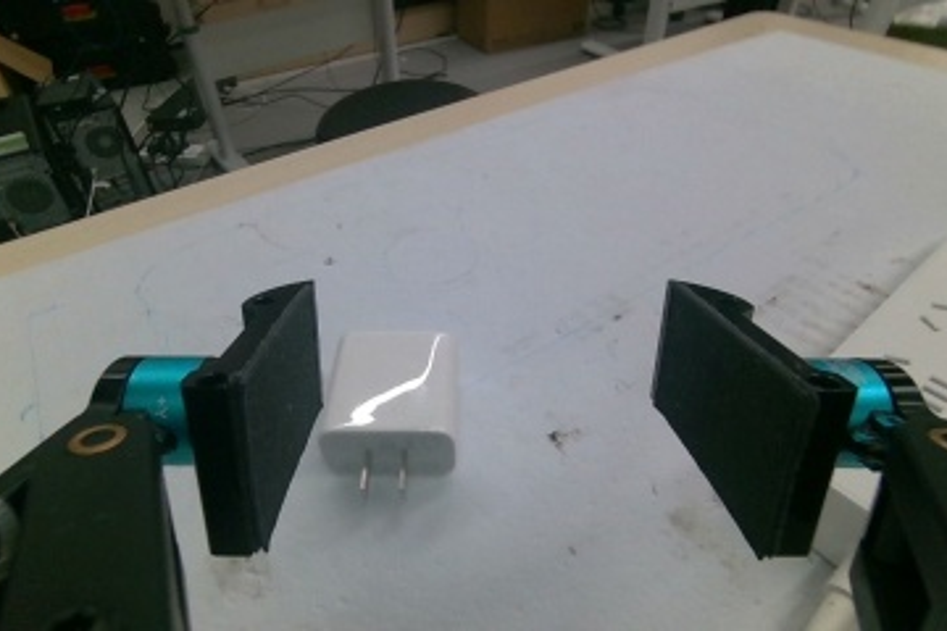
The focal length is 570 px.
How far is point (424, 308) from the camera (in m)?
0.278
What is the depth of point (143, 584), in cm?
4.7
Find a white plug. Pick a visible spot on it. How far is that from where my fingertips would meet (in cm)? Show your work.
Where the fingertips would meet: pixel (488, 353), depth ≈ 11.4 cm
White plug: pixel (393, 400), depth ≈ 20.0 cm
Forward = object depth - fingertip depth = 20.0 - 11.4 = 8.6 cm
Right of the fingertips ≈ -2.6 cm
Down from the fingertips ≈ 2.2 cm
Total distance = sqrt(forward^2 + right^2 + down^2) = sqrt(8.6^2 + (-2.6)^2 + 2.2^2) = 9.2 cm
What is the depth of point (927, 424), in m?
0.069
